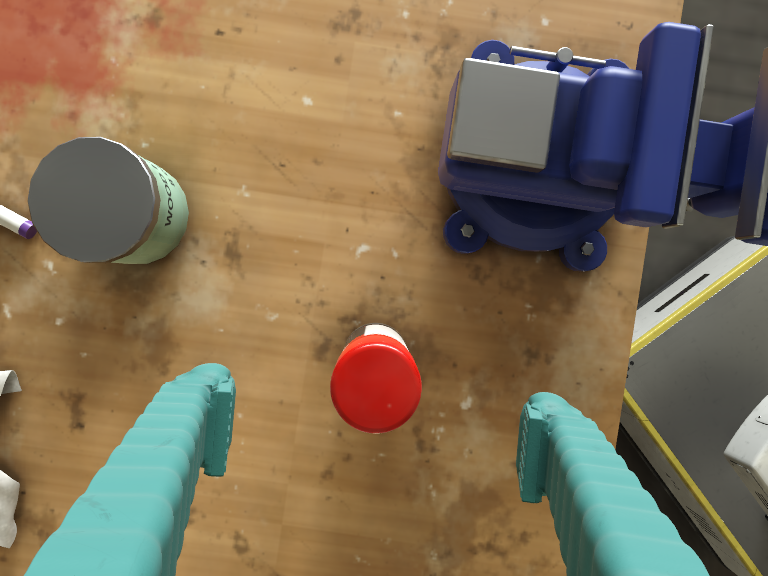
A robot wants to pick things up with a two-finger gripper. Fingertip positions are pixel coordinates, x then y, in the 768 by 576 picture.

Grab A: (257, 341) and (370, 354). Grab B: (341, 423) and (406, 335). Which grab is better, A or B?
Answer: B

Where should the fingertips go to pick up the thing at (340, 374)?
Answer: [[319, 382], [432, 380]]

